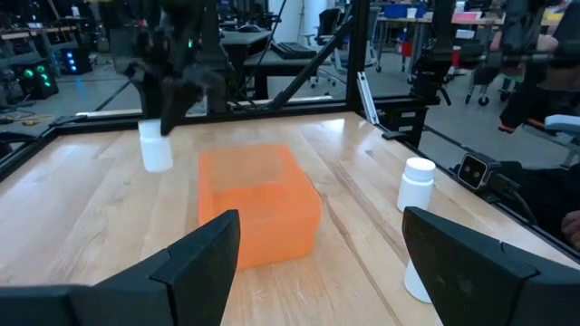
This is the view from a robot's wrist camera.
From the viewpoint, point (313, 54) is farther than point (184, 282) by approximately 1120 mm.
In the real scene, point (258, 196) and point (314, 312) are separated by 200 mm, point to point.
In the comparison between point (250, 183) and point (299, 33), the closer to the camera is point (250, 183).
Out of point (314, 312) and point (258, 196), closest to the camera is point (314, 312).
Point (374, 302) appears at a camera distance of 278 mm.
